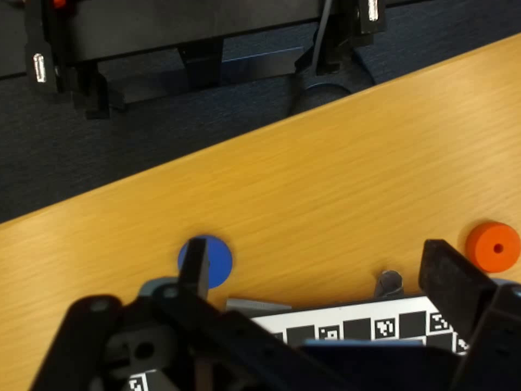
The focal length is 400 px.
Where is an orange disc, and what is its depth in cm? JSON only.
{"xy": [486, 246], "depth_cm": 28.6}
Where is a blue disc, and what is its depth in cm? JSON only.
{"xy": [220, 266], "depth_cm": 27.2}
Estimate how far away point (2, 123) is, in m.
1.23
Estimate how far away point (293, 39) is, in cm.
119.6
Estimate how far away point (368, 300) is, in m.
0.28
